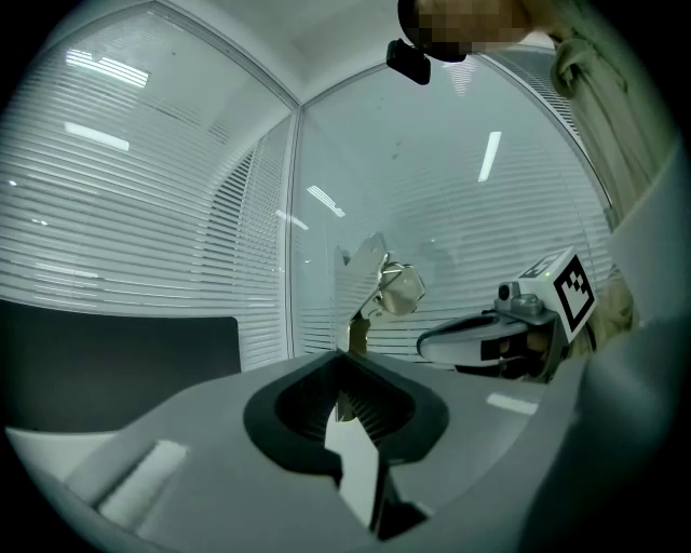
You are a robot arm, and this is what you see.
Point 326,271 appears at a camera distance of 0.597 metres.
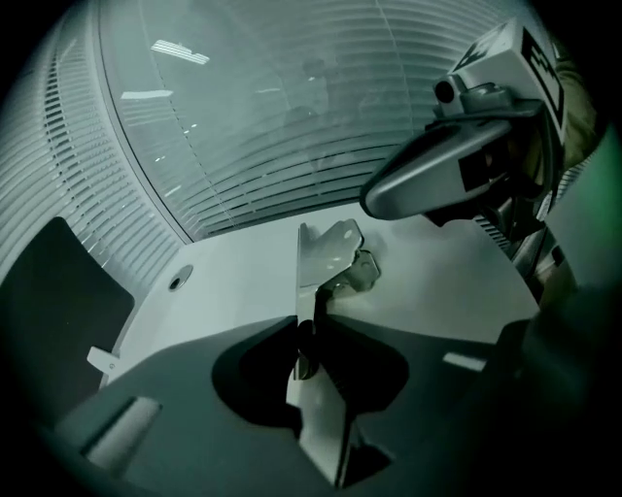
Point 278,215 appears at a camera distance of 0.344 metres.
